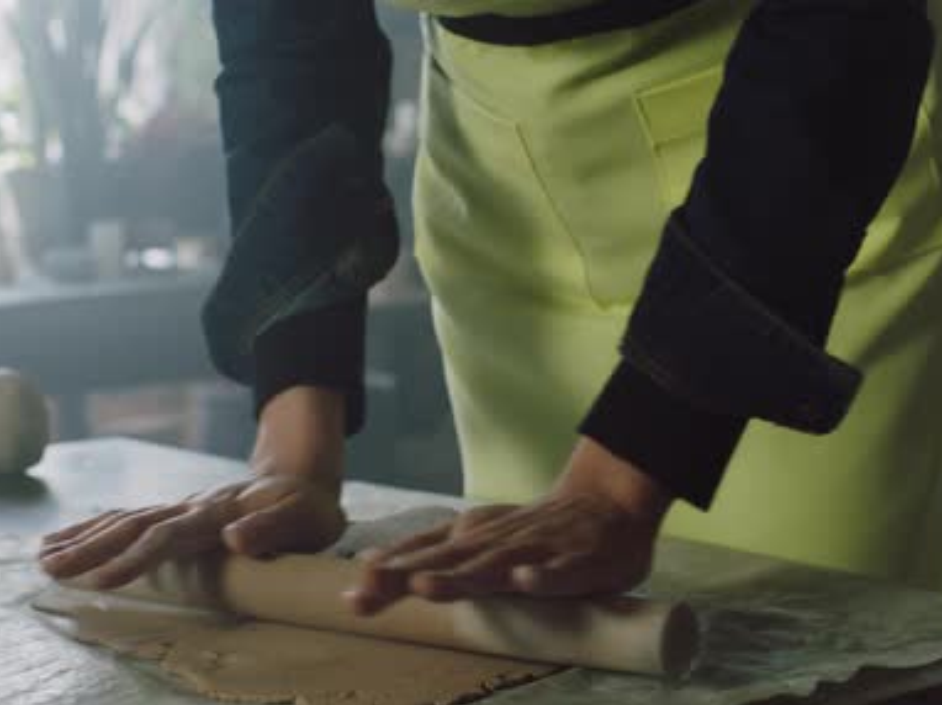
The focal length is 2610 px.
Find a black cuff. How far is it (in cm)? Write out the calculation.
Location: (731, 346)
Edges: (644, 287), (839, 420)
Apparent size = √((839 - 644)² + (420 - 287)²) = 236 px
Real size ≈ 13.9 cm
Distance = focal length × real size / apparent size = 2610 × 13.9 / 236 = 153.7 cm
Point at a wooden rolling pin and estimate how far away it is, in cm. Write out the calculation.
Location: (435, 622)
Edges: (65, 582), (696, 647)
Apparent size = √((696 - 65)² + (647 - 582)²) = 634 px
Real size ≈ 35.0 cm
Distance = focal length × real size / apparent size = 2610 × 35.0 / 634 = 144.1 cm
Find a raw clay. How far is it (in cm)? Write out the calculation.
Location: (292, 647)
Edges: (35, 602), (553, 671)
Apparent size = √((553 - 35)² + (671 - 602)²) = 523 px
Real size ≈ 29.1 cm
Distance = focal length × real size / apparent size = 2610 × 29.1 / 523 = 145.2 cm
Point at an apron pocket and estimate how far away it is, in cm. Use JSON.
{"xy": [886, 230], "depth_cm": 174.9}
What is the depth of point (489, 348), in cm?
198.1
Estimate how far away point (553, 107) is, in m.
1.830
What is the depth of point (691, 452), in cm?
153.5
